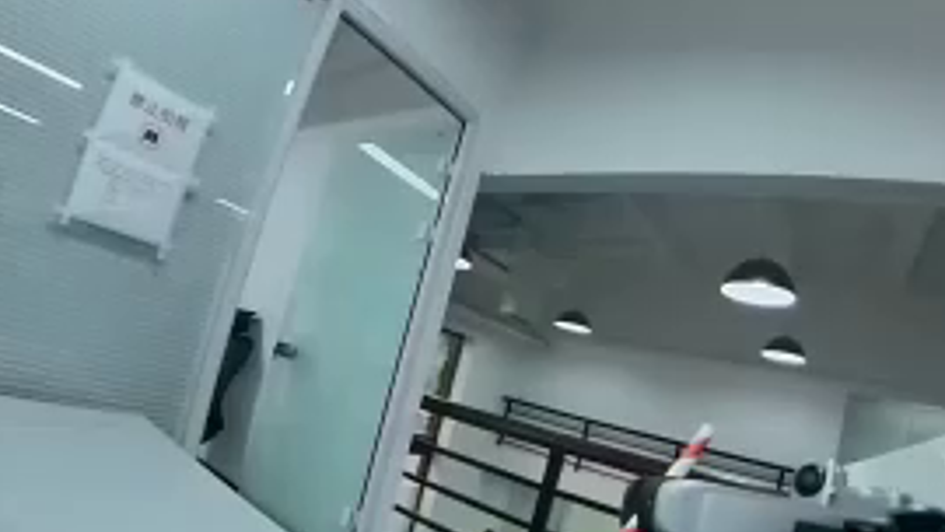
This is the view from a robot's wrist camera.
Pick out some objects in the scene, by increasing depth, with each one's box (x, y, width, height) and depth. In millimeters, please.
white paper sign: [63, 140, 126, 108], 1314 mm
white paper sign: [91, 63, 123, 115], 1338 mm

